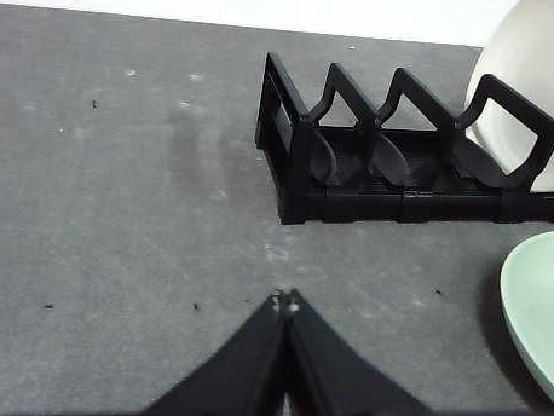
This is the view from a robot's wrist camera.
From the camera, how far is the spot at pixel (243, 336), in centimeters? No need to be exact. 10 cm
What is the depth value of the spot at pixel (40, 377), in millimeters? 243 mm
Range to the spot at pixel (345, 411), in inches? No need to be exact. 3 in
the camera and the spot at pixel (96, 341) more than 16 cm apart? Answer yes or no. yes
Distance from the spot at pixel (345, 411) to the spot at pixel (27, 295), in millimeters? 244 mm
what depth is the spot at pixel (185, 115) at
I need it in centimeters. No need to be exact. 48 cm
